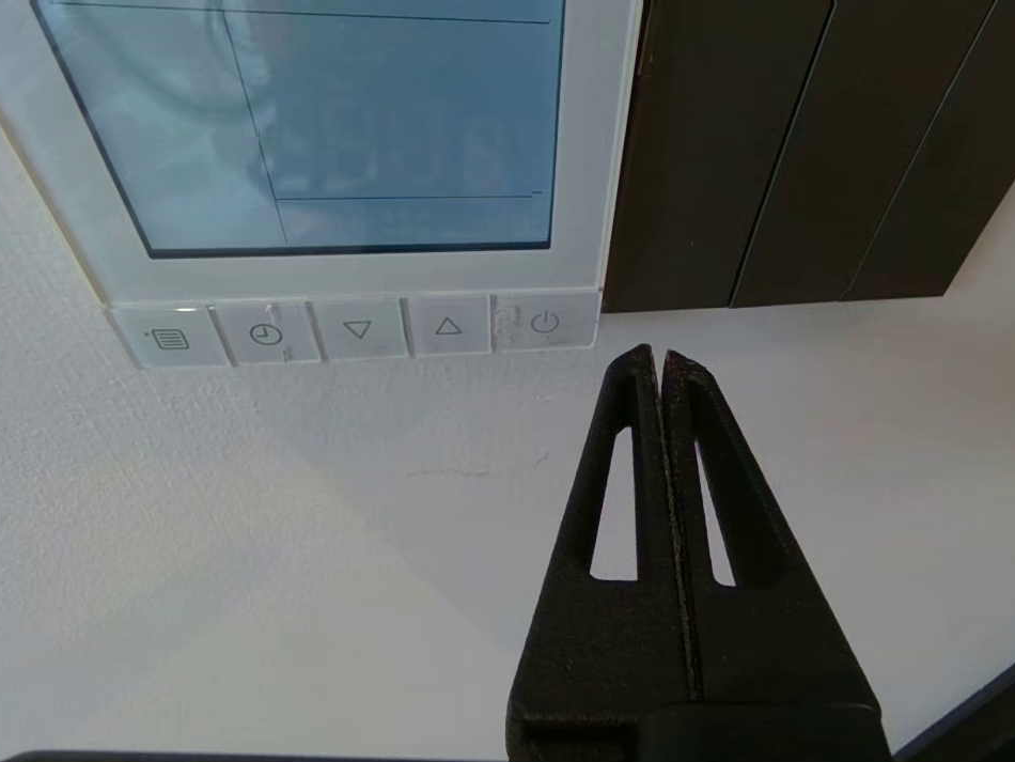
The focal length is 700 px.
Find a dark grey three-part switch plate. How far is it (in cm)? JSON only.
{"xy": [825, 139], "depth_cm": 11.7}
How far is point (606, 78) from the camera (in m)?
0.097
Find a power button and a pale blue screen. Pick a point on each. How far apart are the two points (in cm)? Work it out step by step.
Power button: pixel (546, 322), depth ≈ 12.8 cm
Pale blue screen: pixel (324, 139), depth ≈ 9.7 cm
Offset across the image ≈ 3.6 cm
Depth offset = 12.8 − 9.7 = 3.1 cm
Distance = √(offset across the image² + depth offset²) = √(3.6² + 3.1²) = 4.8 cm
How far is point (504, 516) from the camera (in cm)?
20.4
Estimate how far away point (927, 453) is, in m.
0.227
